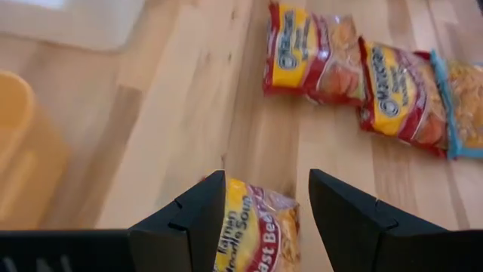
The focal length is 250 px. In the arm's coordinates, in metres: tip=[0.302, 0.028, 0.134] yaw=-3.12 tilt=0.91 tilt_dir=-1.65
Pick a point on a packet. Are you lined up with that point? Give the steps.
Packet: pixel (312, 68)
Where the gripper would land, going straight down: (242, 224)
Gap right in the picture ≈ 0.079 m
Gap up in the picture ≈ 0.168 m
Picture right, in the arm's axes = (cos(yaw), sin(yaw)) = (cos(-3.12), sin(-3.12)) = (-1.000, -0.022)
Picture up, in the arm's axes = (-sin(yaw), cos(yaw)) = (0.022, -1.000)
Move = gap right · picture right + gap up · picture up = 0.079 · (-1.000, -0.022) + 0.168 · (0.022, -1.000) = (-0.075, -0.170) m
New position = tip + move = (0.302, 0.028) + (-0.075, -0.170) = (0.227, -0.142) m
Length of the move = √((-0.075)² + (-0.170)²) = 0.186 m
Lined up (within 0.02 m)? 0.186 ≥ 0.02, so no
